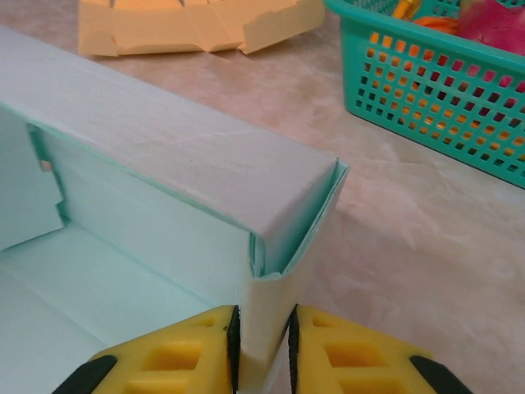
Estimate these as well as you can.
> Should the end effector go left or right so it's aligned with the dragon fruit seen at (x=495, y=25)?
Right.
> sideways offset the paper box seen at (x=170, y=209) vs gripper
Left: 4.0 centimeters.
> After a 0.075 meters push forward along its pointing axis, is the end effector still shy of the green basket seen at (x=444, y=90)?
Yep.
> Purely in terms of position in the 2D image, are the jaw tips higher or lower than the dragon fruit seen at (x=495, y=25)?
Lower.
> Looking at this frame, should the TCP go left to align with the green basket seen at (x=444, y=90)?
Nope.
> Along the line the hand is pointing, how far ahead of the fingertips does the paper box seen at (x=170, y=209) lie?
5.5 centimeters.
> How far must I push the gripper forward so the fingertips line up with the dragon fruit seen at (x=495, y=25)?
22.7 centimeters.
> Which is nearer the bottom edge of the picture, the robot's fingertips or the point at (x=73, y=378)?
The point at (x=73, y=378).
